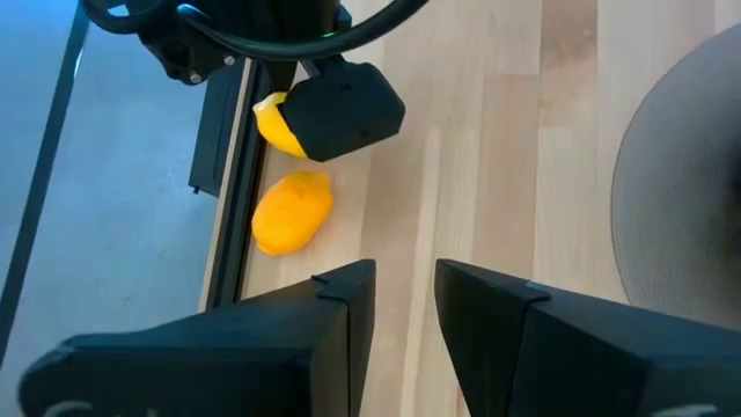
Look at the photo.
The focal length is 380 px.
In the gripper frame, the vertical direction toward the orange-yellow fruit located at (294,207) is down.
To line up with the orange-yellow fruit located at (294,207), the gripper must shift left.
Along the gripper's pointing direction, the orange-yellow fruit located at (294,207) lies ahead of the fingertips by 18.1 cm.
